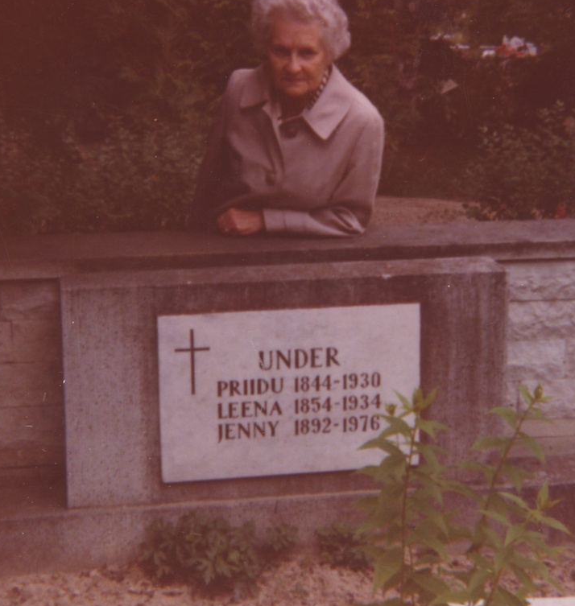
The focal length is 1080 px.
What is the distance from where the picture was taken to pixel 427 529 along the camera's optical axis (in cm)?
239

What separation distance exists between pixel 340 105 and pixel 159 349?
116 centimetres

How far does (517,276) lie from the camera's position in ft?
13.3

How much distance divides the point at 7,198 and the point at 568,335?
2505mm

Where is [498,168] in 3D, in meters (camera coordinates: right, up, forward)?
(1.12, 0.71, 5.72)

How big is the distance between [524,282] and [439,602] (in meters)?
1.98

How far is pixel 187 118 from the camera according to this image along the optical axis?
21.2ft

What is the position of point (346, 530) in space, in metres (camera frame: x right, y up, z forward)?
(0.20, -0.76, 3.63)

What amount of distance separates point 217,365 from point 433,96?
5.29 meters

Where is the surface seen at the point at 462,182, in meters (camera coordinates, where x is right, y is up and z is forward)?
(1.11, 0.77, 6.86)

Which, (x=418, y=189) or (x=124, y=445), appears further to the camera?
(x=418, y=189)

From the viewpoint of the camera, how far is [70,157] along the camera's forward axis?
5875 mm

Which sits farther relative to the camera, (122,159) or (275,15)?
(122,159)

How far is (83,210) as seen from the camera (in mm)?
5389

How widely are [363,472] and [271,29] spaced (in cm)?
190

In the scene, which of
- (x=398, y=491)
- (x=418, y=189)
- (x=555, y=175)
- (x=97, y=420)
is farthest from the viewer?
(x=418, y=189)

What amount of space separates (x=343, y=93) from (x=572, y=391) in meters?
1.44

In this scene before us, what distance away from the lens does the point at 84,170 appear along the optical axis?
5.66m

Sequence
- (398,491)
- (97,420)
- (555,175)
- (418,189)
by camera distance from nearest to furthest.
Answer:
(398,491)
(97,420)
(555,175)
(418,189)

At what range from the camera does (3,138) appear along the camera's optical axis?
202 inches

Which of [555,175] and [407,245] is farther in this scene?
[555,175]

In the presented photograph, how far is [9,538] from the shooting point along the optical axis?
3526 mm

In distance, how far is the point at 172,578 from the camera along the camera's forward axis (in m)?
3.50
